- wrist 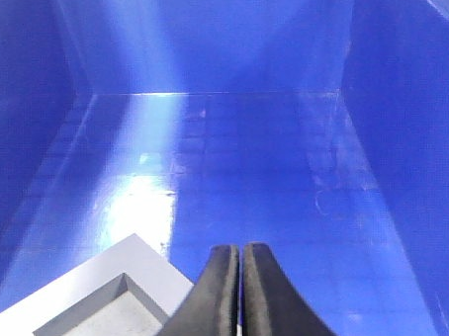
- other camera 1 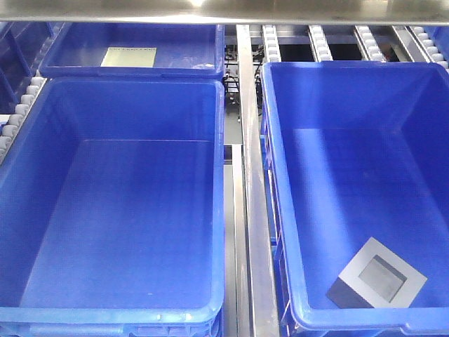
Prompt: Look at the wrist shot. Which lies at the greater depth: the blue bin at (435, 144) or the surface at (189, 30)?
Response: the surface at (189, 30)

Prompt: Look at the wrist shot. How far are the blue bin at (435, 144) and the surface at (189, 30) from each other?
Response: about 297 millimetres

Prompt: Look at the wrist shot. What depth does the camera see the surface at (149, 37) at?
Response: about 520 millimetres

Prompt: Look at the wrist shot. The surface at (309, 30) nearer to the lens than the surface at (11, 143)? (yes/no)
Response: no

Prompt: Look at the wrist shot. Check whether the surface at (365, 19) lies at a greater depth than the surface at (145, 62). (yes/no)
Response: no

